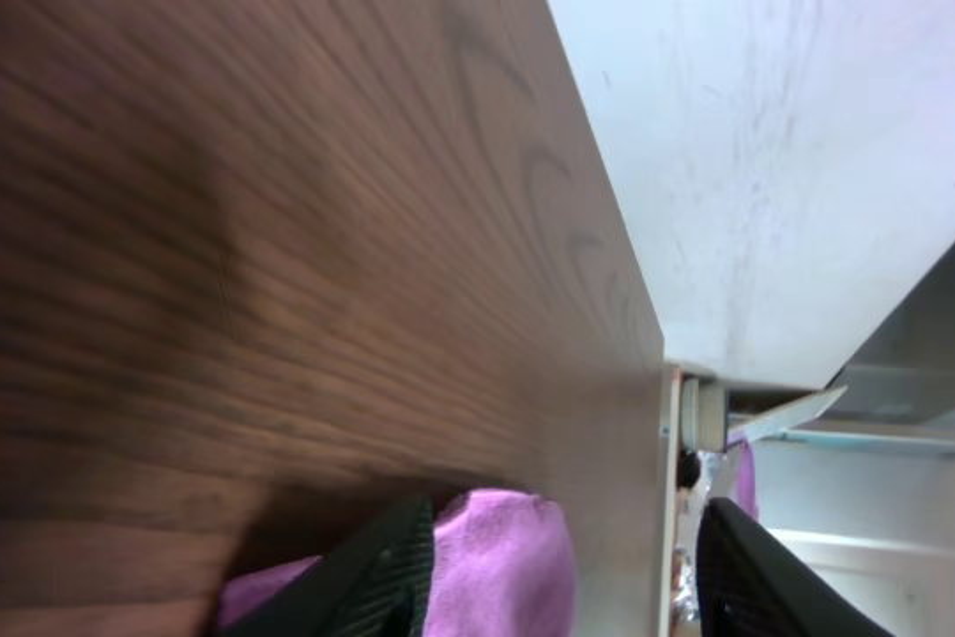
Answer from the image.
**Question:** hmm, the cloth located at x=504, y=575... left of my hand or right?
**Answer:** Left.

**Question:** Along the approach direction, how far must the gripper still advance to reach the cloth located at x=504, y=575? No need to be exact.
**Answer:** 11 centimetres.

